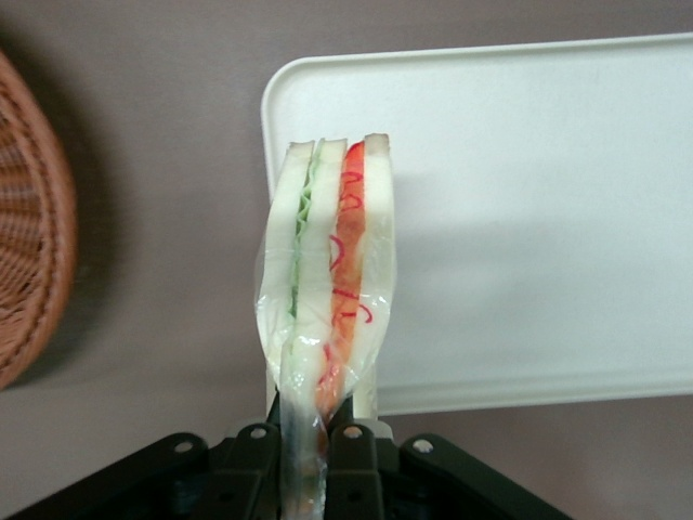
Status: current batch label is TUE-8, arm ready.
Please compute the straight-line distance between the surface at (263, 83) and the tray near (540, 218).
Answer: Approximately 22.0 cm.
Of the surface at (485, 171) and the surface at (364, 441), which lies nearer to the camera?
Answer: The surface at (364, 441).
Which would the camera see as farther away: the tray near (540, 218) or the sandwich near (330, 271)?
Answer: The tray.
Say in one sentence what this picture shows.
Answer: A black gripper holds a wrapped sandwich over a table, with a pale tray behind it and part of a woven basket at the left.
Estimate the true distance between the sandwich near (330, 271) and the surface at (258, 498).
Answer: Approximately 8.0 cm.
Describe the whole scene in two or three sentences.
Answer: A wedge-shaped sandwich in clear wrapping, with green and orange-red layers between white ones, is held upright by a black gripper at the bottom of the view. A pale rectangular tray with rounded corners lies on the right, running out of the frame. On the left, the edge of a brown woven basket sits on the greyish-brown surface.
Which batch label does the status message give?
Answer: TUE-8
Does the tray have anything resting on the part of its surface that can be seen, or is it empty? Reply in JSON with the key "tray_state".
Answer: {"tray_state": "empty"}
